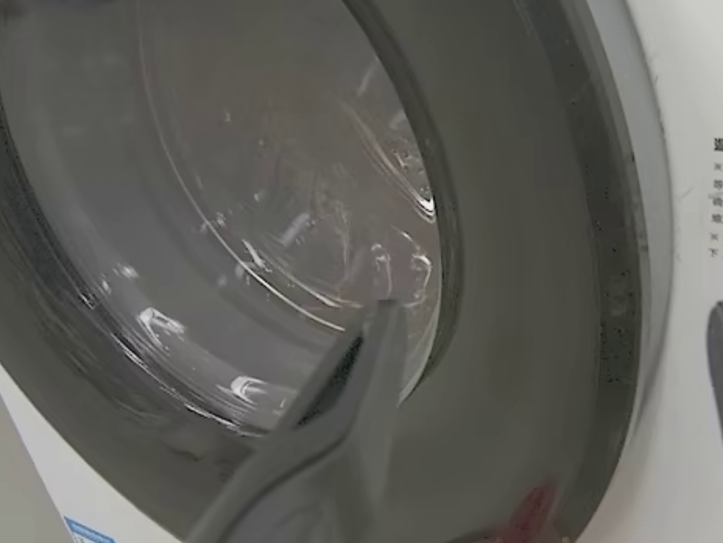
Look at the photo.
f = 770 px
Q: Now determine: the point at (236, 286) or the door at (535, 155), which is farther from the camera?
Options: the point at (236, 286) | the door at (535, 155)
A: the point at (236, 286)
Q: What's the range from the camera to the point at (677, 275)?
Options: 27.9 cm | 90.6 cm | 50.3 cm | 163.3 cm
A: 27.9 cm
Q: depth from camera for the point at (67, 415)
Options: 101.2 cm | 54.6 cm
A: 54.6 cm
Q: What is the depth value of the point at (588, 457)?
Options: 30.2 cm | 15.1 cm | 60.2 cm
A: 30.2 cm
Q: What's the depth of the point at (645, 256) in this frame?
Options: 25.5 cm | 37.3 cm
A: 25.5 cm
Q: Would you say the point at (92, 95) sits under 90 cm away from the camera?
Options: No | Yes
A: Yes
